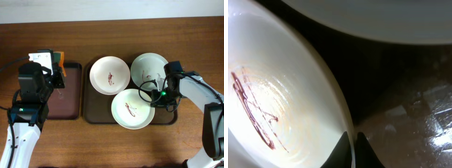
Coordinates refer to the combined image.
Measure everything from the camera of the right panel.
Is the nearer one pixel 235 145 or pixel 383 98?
pixel 383 98

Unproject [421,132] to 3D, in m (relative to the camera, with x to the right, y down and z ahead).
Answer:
(0.048, 0.029, 0.086)

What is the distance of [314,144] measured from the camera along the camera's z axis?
0.115 metres

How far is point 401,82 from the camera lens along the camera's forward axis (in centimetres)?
8.0

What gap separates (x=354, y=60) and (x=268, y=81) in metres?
0.066

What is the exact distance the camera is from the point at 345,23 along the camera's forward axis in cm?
7.7

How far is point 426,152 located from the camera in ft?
0.295

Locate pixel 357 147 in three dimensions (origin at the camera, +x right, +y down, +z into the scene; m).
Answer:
(0.009, 0.030, 0.072)

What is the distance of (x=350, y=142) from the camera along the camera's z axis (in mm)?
86

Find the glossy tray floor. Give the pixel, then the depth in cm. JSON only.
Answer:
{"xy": [438, 107], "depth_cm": 7.5}

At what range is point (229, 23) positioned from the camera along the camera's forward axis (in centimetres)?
10.9

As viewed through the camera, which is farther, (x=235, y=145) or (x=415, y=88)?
(x=235, y=145)

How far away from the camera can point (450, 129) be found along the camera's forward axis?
0.077m

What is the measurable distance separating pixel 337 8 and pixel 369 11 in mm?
17

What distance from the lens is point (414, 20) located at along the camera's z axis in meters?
0.062

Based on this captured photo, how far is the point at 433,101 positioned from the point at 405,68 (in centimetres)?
2.3

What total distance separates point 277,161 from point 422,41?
15.4 cm

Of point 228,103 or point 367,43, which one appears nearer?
point 367,43
